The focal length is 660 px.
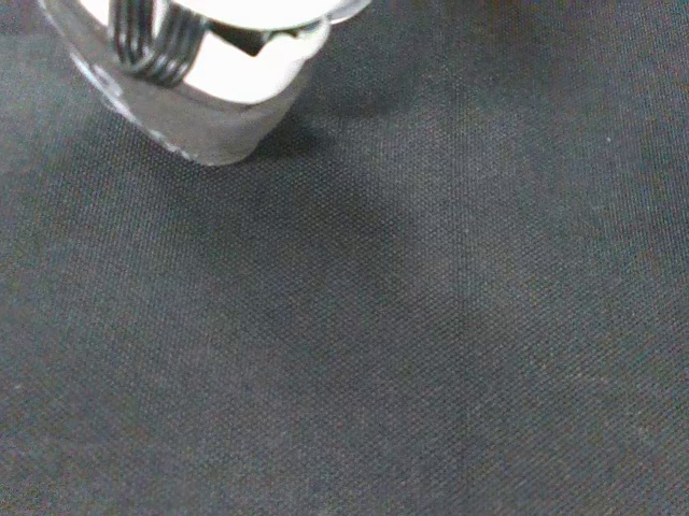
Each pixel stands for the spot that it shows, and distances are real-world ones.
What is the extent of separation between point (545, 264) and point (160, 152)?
0.236 feet

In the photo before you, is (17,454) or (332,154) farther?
(332,154)

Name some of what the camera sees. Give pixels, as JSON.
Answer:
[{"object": "clear weighing funnel", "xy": [205, 134]}]

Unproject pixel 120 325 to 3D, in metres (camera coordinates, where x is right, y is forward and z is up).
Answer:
(-0.037, 0.107, -0.011)

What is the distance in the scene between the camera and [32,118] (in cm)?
12.1

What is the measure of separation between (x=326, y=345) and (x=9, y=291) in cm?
5.2

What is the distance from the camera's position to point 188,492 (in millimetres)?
98

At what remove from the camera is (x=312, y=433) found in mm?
103

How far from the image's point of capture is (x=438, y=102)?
129 mm

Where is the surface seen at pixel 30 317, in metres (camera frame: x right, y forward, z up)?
(-0.051, 0.107, -0.009)

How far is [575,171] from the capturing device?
125 millimetres

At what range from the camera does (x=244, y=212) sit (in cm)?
11.7

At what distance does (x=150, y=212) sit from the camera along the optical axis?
0.378 feet

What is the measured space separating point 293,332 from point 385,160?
3.8 cm

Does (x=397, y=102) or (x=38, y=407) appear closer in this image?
(x=38, y=407)

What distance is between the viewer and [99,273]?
11.0cm

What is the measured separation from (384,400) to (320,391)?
1.0 centimetres
